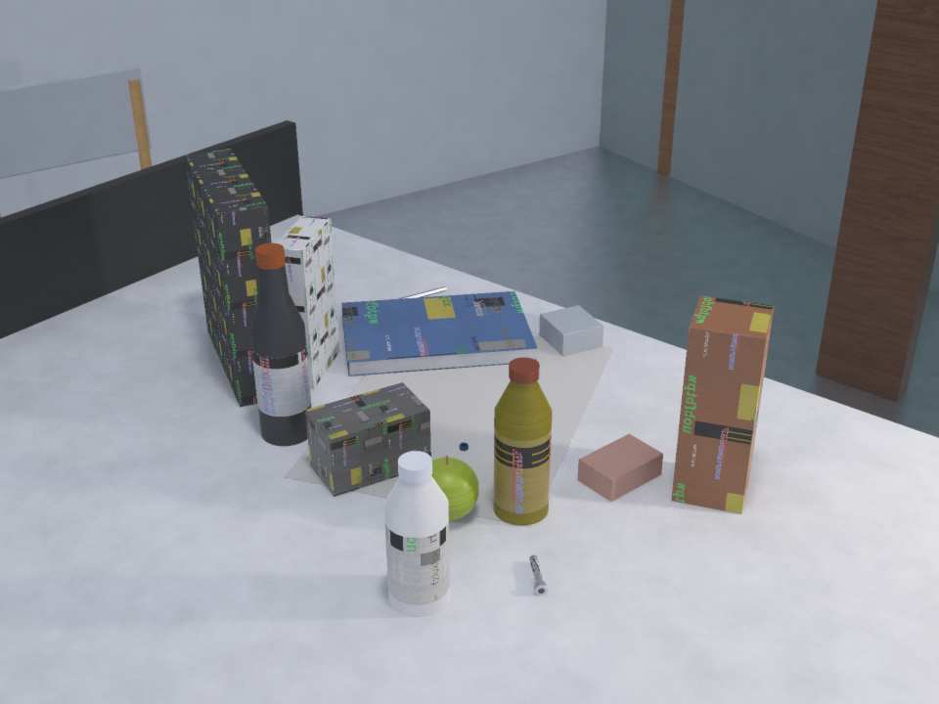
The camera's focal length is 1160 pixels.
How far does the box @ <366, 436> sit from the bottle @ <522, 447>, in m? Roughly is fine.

About 0.2 m.

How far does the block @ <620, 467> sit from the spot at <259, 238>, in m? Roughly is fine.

About 0.5 m.

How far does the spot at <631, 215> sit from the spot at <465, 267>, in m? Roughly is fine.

About 0.7 m.

